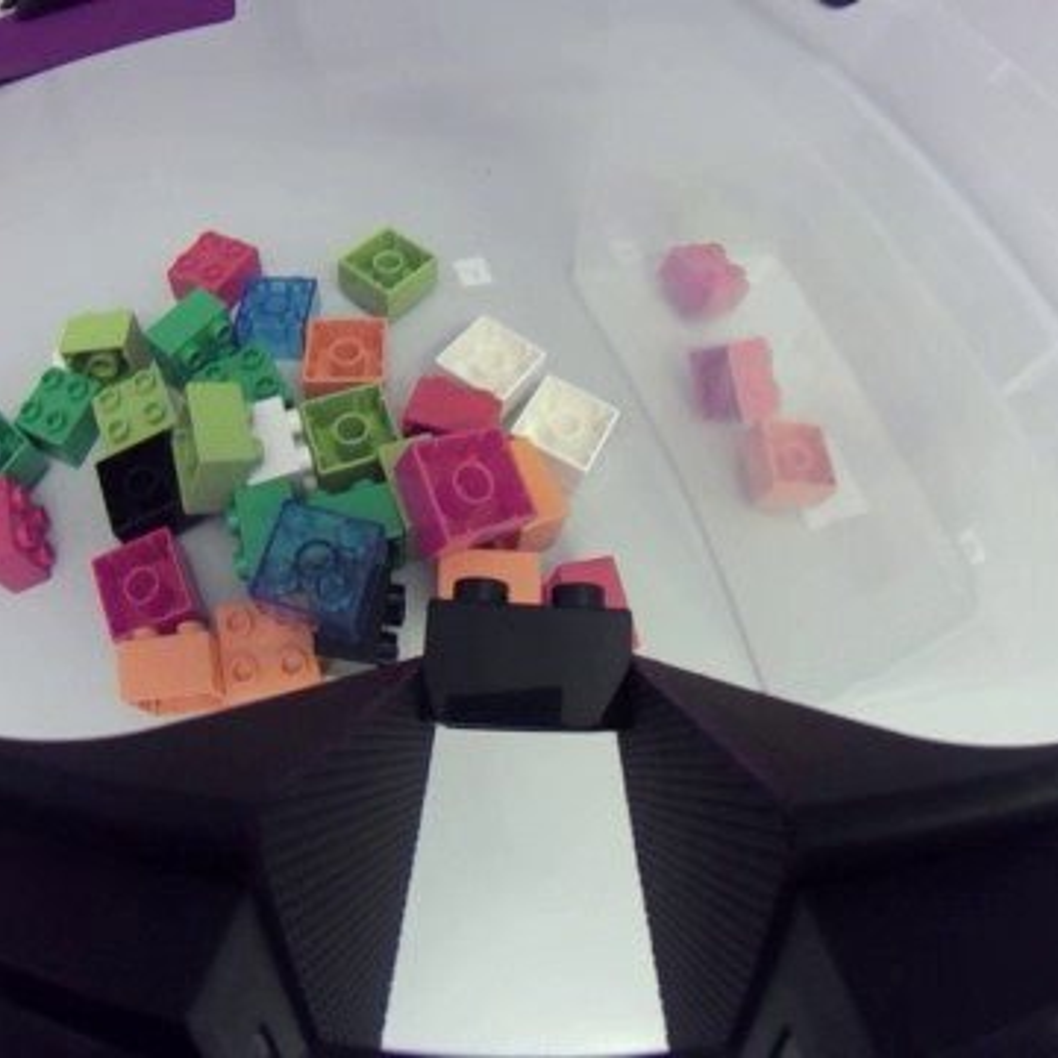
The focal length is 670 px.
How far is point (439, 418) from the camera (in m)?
0.227
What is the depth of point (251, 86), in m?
0.363
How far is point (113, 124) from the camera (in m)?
0.330
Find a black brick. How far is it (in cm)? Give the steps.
Location: (536, 624)
Endpoints: (425, 649), (631, 661)
Apparent span = √((631 - 425)² + (661 - 649)²) = 206 px
Physical span ≈ 3.0 cm
Distance from the camera = focal length · physical span / apparent span = 670 · 3.0 / 206 = 9.8 cm
